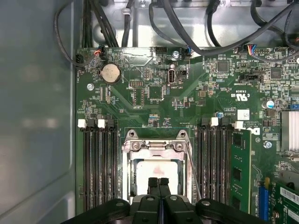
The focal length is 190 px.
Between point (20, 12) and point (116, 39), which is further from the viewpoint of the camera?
point (116, 39)

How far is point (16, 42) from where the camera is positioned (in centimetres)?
11.9

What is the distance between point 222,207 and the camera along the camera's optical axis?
0.102 m

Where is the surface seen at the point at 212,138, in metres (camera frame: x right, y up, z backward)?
(0.069, -0.027, -0.199)

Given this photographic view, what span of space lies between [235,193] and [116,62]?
186mm

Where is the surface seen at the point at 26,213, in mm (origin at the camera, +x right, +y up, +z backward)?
(-86, -71, -129)

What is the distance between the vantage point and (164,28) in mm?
218

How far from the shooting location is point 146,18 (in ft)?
0.718

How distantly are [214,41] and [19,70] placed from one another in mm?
188

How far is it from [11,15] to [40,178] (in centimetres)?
11.7

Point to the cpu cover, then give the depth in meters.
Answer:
[154, 145], 0.198 meters

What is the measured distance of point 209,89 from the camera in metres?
0.203

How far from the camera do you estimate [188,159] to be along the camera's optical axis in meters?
0.201

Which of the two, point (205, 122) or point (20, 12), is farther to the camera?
point (205, 122)

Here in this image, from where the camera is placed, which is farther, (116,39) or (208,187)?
(116,39)

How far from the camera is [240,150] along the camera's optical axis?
0.179 metres

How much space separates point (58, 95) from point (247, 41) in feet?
0.651

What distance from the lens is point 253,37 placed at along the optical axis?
0.621 ft
